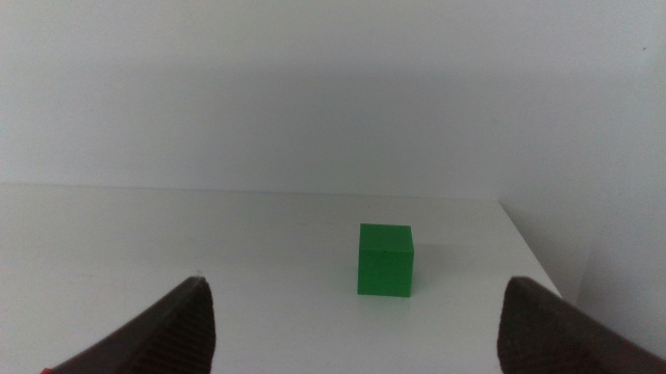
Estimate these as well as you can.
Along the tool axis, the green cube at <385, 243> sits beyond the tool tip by 297 mm.
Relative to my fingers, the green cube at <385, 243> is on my right.
